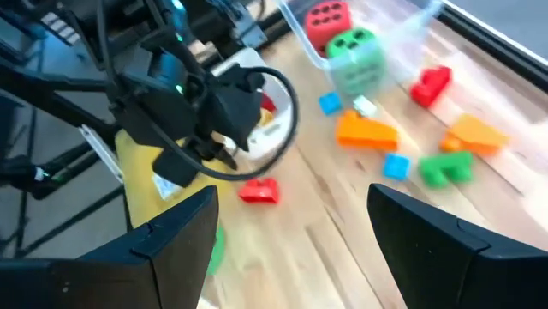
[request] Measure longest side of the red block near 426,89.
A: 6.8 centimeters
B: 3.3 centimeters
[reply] A
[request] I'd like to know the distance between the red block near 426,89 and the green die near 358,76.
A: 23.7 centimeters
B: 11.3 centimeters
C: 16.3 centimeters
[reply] B
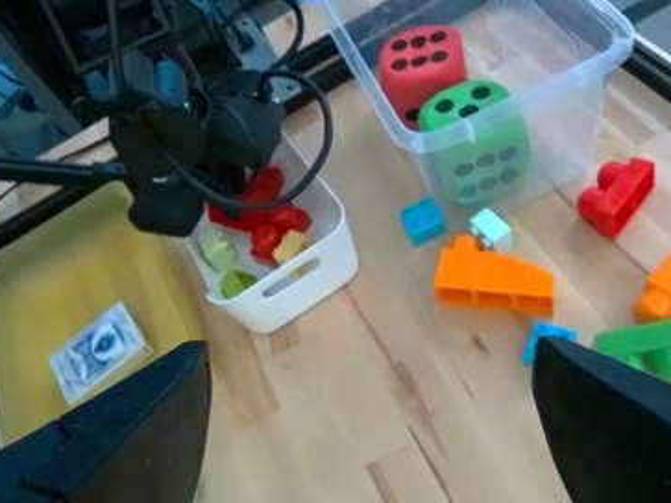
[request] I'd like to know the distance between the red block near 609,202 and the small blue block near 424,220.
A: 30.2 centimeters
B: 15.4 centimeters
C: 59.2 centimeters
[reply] B
